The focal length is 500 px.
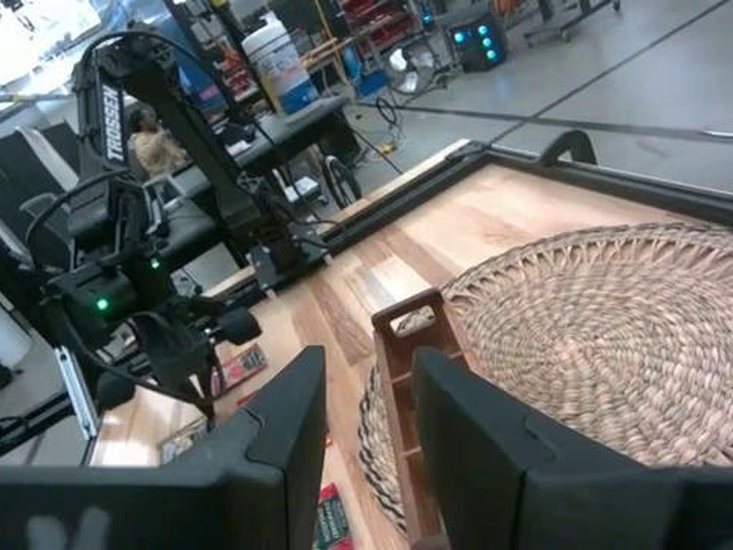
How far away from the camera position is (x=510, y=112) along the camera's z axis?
3.44 meters

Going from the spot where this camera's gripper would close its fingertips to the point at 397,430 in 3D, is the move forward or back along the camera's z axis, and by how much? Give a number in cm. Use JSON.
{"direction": "forward", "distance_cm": 25.5}

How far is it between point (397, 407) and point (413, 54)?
5.23m

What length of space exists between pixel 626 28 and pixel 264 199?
4.10m

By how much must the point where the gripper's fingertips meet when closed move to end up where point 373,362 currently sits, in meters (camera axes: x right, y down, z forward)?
(0.006, 0.074, 0.422)

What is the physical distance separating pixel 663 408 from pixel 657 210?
264 mm

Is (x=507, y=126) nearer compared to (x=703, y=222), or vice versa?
(x=703, y=222)

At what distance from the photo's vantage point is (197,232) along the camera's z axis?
109.9 centimetres

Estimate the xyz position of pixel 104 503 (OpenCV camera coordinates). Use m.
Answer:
(-0.019, 0.017, 0.034)

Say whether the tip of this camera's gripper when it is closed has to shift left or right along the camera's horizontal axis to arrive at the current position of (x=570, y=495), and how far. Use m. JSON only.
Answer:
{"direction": "right", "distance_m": 0.020}

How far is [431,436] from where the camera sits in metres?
0.09

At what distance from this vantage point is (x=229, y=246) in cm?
113.7

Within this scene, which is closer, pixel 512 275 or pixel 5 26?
pixel 512 275

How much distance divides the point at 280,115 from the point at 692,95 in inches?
91.86

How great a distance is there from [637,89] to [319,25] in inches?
124.87

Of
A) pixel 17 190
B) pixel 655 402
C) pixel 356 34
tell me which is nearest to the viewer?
pixel 655 402

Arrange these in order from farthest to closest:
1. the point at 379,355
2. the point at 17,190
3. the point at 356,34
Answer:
the point at 356,34, the point at 17,190, the point at 379,355

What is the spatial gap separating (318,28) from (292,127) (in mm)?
4370

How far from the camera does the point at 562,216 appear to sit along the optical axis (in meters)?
0.60

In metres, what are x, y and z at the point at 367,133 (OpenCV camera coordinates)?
(-0.002, -1.276, 4.506)

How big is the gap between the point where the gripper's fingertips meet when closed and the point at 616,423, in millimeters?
304

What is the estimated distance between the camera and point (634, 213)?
545 mm

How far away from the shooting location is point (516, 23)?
15.752 ft

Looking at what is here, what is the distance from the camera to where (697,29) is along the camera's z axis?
3282mm

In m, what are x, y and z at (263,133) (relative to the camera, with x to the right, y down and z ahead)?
(-0.244, -0.333, 1.153)

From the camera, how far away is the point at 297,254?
0.79 m

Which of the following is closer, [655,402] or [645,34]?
[655,402]
